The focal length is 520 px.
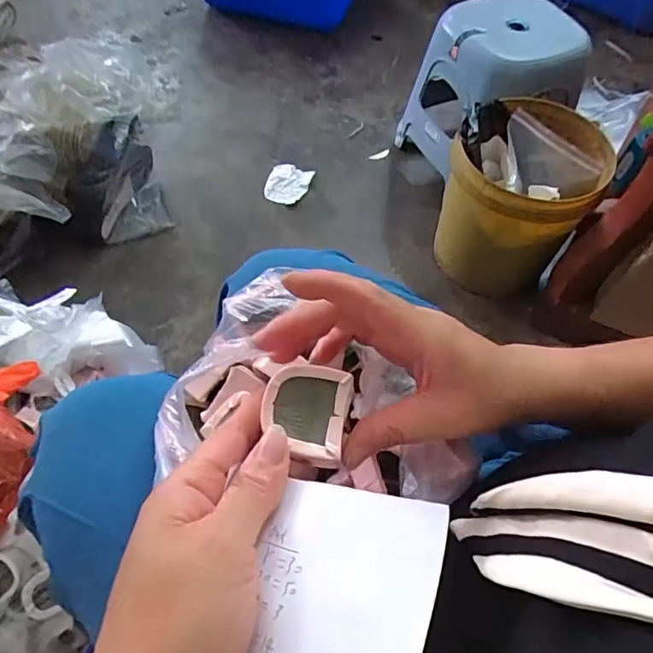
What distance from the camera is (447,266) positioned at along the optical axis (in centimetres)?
108.2

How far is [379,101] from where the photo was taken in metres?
1.48

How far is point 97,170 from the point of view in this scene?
1.01 m

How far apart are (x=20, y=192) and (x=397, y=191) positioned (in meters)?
0.83

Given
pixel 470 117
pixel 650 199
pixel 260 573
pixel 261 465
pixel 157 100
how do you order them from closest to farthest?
pixel 260 573
pixel 261 465
pixel 650 199
pixel 470 117
pixel 157 100

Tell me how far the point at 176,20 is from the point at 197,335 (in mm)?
1139

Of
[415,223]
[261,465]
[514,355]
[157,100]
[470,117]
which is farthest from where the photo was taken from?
[157,100]

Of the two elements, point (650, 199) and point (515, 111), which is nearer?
point (650, 199)

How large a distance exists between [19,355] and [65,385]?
8.0 centimetres

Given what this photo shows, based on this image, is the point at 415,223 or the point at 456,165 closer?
the point at 456,165

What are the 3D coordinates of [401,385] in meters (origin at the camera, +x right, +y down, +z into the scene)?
(0.049, 0.039, 0.340)

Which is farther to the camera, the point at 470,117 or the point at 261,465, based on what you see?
the point at 470,117

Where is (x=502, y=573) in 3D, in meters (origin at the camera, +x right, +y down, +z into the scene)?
(0.074, 0.103, 0.215)

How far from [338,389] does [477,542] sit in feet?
0.32

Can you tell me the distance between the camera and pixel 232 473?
0.738ft

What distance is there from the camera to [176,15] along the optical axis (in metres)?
1.60

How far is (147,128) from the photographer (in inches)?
53.16

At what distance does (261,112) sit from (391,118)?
0.36 meters

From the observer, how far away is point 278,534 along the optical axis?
0.22 m

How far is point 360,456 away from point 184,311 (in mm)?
900

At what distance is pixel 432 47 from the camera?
1.09m

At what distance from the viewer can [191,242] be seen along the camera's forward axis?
1151mm

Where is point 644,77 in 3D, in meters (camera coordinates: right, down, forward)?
(0.959, -0.750, 1.553)
